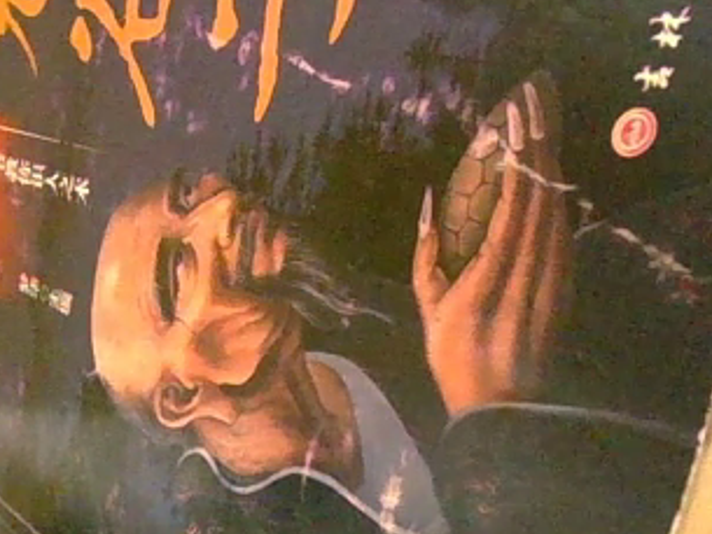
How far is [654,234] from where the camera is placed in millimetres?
87

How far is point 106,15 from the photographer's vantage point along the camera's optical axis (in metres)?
0.168

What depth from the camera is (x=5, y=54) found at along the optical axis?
19.2 cm

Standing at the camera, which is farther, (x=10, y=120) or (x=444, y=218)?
(x=10, y=120)

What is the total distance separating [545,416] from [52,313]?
0.113 meters

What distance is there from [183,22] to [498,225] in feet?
0.246

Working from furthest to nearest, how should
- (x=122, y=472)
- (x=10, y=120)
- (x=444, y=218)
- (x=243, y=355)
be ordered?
1. (x=10, y=120)
2. (x=122, y=472)
3. (x=243, y=355)
4. (x=444, y=218)

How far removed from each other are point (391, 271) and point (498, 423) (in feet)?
0.083

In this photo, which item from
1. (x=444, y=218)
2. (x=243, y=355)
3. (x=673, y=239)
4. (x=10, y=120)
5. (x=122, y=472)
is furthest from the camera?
(x=10, y=120)

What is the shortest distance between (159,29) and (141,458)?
0.231 ft

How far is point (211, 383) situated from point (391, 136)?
47 millimetres

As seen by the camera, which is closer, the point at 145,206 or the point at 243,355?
the point at 243,355

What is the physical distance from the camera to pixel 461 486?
10.0 centimetres

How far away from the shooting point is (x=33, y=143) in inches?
7.23

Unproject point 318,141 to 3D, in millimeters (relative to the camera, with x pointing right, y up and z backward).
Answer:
(-5, 17, -126)

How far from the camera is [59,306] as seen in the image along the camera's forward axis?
0.571ft

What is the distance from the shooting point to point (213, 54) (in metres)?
0.146

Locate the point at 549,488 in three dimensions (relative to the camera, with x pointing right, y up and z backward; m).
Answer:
(0.020, -0.023, -0.091)

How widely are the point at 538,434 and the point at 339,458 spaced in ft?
0.102

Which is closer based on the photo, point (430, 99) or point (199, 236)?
point (430, 99)

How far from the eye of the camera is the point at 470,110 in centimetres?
10.7

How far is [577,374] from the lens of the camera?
0.090m

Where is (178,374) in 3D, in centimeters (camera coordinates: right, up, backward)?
(-2.7, -1.7, -14.4)
